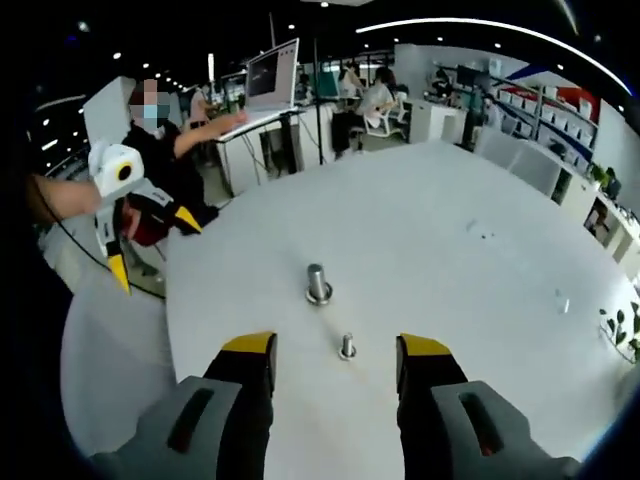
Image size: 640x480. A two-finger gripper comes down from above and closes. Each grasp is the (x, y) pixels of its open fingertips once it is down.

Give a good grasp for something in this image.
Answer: [[296, 290], [338, 278]]

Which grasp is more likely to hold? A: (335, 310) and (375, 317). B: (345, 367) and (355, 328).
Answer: B

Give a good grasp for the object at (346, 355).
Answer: [[336, 351], [358, 343]]

